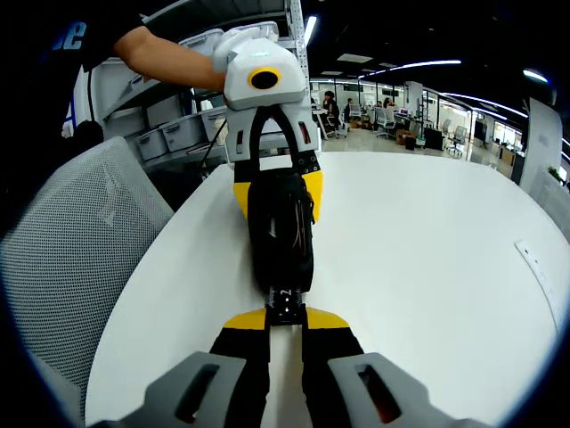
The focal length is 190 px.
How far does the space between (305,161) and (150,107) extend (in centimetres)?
197.3

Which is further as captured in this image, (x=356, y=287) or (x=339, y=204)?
(x=339, y=204)

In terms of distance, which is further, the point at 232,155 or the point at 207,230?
the point at 207,230

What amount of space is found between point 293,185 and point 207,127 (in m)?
1.267

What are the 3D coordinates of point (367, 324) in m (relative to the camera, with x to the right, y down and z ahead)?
(0.060, 0.078, 0.119)

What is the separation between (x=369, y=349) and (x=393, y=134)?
16.924ft

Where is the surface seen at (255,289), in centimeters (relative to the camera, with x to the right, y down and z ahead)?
(-2.9, 6.1, 15.8)

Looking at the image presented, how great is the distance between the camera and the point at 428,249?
16.9 cm

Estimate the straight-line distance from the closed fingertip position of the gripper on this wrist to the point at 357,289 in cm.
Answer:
5.9

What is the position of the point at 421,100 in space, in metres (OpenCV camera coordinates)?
(3.627, -3.279, 3.356)

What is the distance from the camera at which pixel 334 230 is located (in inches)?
8.47

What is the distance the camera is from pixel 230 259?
7.57 inches

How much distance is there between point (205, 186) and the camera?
380 millimetres

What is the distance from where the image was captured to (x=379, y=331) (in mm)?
111

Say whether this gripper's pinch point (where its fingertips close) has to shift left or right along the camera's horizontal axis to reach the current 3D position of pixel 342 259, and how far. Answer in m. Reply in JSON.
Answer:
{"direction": "right", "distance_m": 0.049}

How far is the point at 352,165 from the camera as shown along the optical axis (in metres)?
0.398

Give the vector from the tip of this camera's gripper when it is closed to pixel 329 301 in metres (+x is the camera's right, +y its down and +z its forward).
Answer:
(0.029, 0.004, 0.015)

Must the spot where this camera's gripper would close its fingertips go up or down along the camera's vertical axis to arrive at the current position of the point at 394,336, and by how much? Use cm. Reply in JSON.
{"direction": "down", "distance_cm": 2.4}

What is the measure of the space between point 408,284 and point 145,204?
0.384m

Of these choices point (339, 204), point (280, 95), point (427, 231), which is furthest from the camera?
point (339, 204)

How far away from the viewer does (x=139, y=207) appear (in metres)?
0.244

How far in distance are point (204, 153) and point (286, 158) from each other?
0.675 m

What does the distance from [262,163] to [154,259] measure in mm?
353

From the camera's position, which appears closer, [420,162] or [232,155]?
[232,155]

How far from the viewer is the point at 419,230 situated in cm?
19.6

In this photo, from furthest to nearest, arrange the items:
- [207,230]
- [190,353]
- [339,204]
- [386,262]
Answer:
[339,204], [207,230], [386,262], [190,353]

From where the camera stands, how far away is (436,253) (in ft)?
0.528
